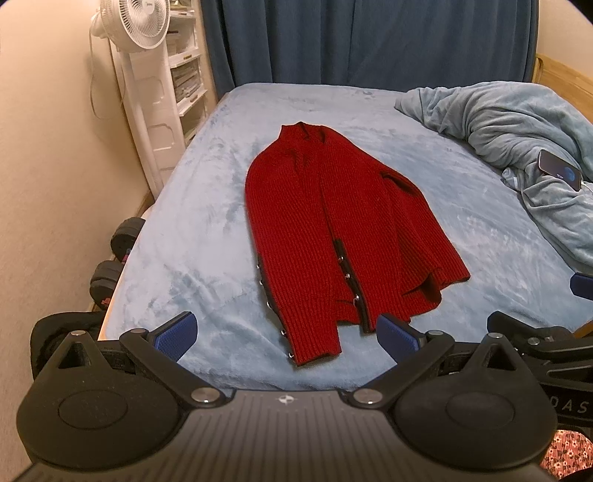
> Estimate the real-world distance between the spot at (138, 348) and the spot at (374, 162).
Around 0.667 metres.
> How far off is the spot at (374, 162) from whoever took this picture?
Around 0.641 metres.
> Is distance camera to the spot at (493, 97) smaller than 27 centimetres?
No.
